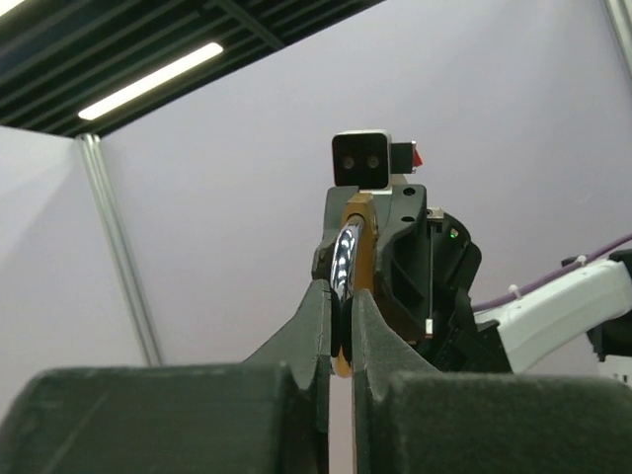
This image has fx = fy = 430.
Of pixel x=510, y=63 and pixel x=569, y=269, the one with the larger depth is pixel x=510, y=63.
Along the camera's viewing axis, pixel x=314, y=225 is 797 mm out.
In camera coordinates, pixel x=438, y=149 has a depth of 699 mm.
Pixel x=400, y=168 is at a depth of 307 mm.
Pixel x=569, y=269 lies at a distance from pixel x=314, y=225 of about 465 mm.
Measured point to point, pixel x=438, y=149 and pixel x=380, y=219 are 504 mm apart.
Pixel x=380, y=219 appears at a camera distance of 243 mm.
